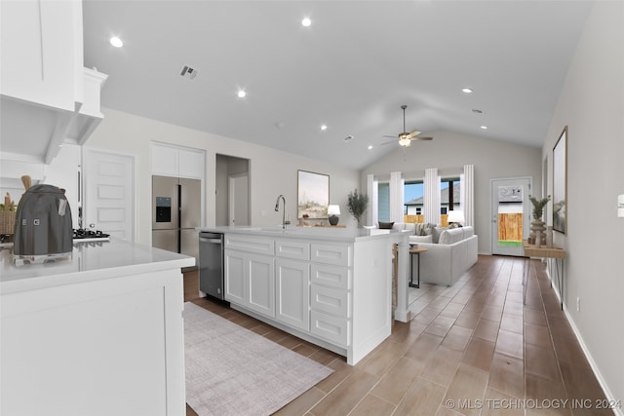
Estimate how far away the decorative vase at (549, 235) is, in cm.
394.5
